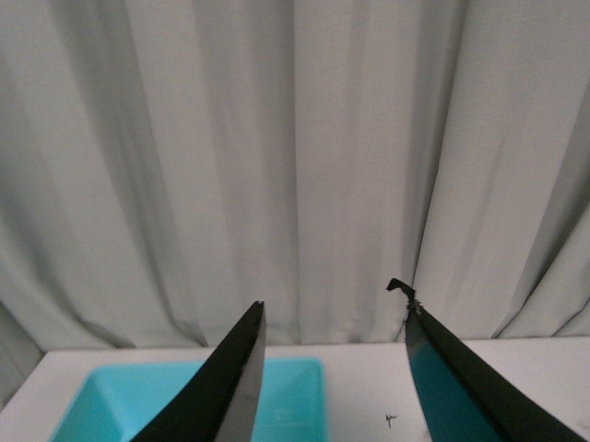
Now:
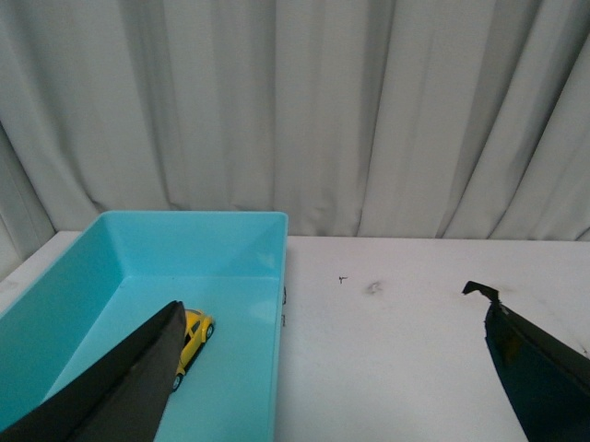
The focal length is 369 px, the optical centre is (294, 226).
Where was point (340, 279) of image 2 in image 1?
[388, 419]
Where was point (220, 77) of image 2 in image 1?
[226, 195]
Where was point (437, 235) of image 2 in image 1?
[493, 335]
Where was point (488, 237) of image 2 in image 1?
[554, 334]
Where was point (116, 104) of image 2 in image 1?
[99, 230]
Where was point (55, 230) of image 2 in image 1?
[42, 352]
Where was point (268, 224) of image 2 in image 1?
[298, 373]
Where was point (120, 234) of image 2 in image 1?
[114, 389]
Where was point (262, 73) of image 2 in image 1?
[279, 185]
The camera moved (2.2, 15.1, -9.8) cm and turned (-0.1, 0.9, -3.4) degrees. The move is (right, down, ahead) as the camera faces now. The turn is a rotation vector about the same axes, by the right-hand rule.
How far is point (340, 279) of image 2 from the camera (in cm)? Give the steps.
In image 1: (388, 419)
Lens distortion: small
With the camera's turn undone = (388, 419) rotated by (0.1, -0.9, 3.4) degrees = (370, 423)
Shift in y = 423 - 279 = 144 px
Pixels from centre = 423 - 226 = 197 px
Depth = (focal length * move down - pixels from centre * move ahead) / shift = (369 * 15.1 - 197 * (-9.8)) / 144 = (5571.9 - (-1930.6)) / 144 = 7502.5 / 144 = 52.1 cm
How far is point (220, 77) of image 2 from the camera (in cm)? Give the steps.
In image 1: (226, 195)
Lens distortion: small
With the camera's turn undone = (226, 195) rotated by (0.1, -0.9, 3.4) degrees = (222, 190)
Shift in y = 190 - 77 = 113 px
Pixels from centre = 190 - 226 = -36 px
Depth = (focal length * move down - pixels from centre * move ahead) / shift = (369 * 15.1 - (-36) * (-9.8)) / 113 = (5571.9 - 352.8) / 113 = 5219.1 / 113 = 46.2 cm
